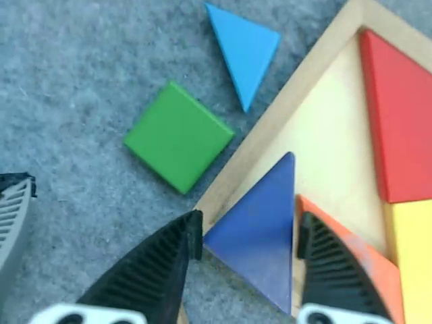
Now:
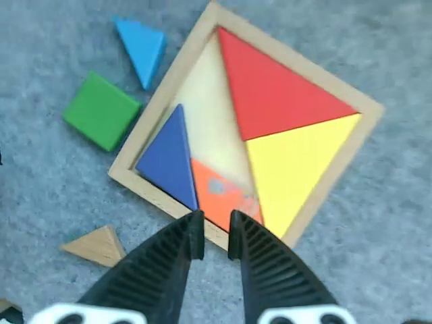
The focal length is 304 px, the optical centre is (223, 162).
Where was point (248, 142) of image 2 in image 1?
[394, 205]
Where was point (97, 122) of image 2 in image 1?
[172, 154]
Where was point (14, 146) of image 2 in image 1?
[53, 171]
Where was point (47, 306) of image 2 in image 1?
out of view
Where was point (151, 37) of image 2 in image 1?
[262, 38]
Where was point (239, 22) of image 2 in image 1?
[399, 26]
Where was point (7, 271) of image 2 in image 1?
out of view
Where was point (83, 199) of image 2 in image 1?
hidden
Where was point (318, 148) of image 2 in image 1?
out of view
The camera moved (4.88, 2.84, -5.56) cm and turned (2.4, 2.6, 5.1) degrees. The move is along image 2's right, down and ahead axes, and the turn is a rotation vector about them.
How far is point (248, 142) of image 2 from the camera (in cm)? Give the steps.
Match in image 1: (394, 205)
Lens distortion: small
Corrected for the turn = (394, 205) rotated by (-2.4, -2.6, -5.1) degrees = (381, 202)
Disparity in x = 381 − 248 = 133 px
Pixels from centre = 381 − 223 = 158 px
Depth = (focal length × move right − pixels from centre × move ahead) ÷ disparity = (304 × 4.88 − 158 × (-5.56)) ÷ 133 = (1483.52 − (-878.48)) ÷ 133 = 2362 ÷ 133 = 17.8 cm
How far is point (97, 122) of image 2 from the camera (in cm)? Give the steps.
Match in image 1: (172, 154)
Lens distortion: small
Corrected for the turn = (172, 154) rotated by (-2.4, -2.6, -5.1) degrees = (158, 172)
Disparity in x = 158 − 97 = 61 px
Pixels from centre = 158 − 223 = -65 px
Depth = (focal length × move right − pixels from centre × move ahead) ÷ disparity = (304 × 4.88 − (-65) × (-5.56)) ÷ 61 = (1483.52 − 361.4) ÷ 61 = 1122.12 ÷ 61 = 18.4 cm
